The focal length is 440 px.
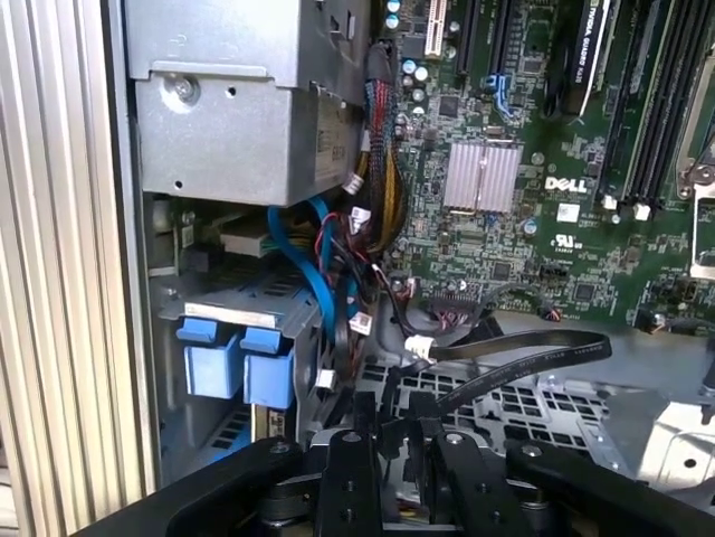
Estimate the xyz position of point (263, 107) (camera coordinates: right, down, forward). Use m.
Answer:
(-0.035, -0.061, 0.162)

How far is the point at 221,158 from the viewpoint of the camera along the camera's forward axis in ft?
0.557

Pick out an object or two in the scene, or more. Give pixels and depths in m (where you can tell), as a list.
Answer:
- perforated metal cage (526, 407): 0.311 m
- flat black disk wire (535, 360)

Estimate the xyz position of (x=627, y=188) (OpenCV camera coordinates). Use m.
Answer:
(0.164, -0.051, 0.266)

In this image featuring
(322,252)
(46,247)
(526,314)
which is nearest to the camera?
(46,247)

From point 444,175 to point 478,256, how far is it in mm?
62

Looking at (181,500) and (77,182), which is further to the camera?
(77,182)

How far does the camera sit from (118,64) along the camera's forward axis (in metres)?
0.161

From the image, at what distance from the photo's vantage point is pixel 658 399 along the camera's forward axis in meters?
0.241

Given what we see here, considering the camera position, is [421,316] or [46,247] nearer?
[46,247]

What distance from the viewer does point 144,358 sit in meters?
0.200

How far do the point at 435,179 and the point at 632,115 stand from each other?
0.118 meters

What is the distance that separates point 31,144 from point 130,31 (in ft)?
0.203

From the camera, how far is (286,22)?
151mm

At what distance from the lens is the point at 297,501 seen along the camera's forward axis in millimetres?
101

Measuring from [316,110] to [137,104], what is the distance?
7.0cm

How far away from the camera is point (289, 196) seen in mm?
172

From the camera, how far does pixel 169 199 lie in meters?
0.199
